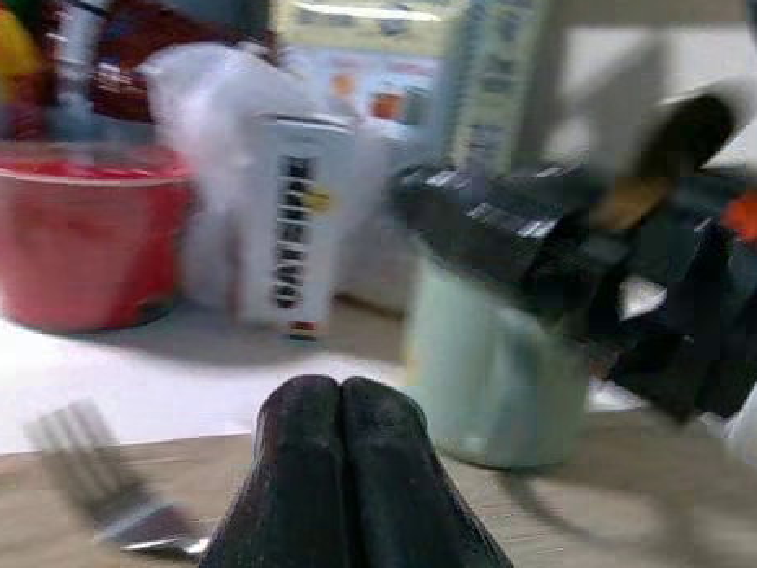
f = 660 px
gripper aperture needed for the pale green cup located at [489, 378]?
7.6 cm

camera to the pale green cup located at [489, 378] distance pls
23.8 cm

